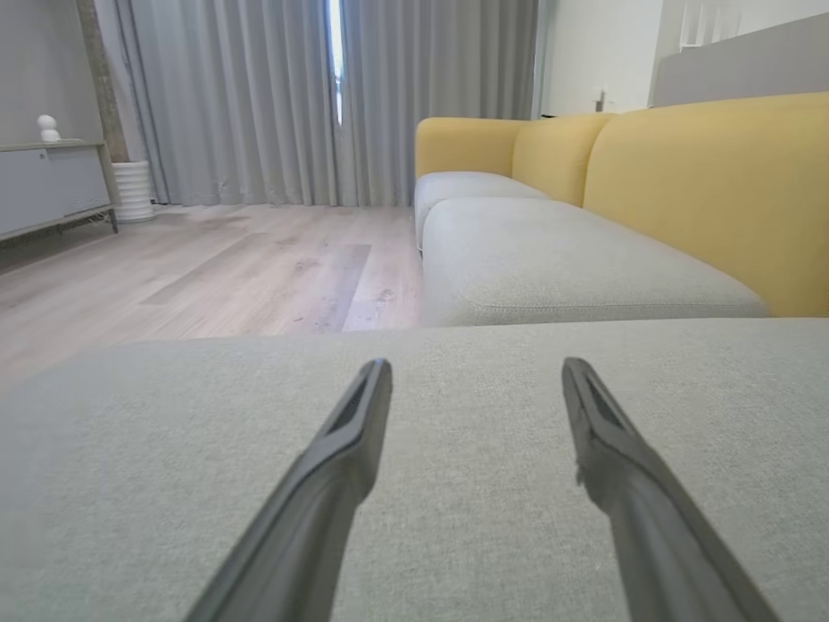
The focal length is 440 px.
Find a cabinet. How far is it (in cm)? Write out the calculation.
Pixel: (2, 190)
Opposite edges: (20, 150), (38, 226)
Size in pixels = sqrt((38 - 20)**2 + (226 - 150)**2) = 78 px
Actual size ~ 31.8 cm
Depth = focal length * actual size / size in pixels = 440 * 31.8 / 78 = 179.4 cm
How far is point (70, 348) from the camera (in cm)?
115.1
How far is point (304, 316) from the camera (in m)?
1.416
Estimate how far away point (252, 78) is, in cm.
305.9
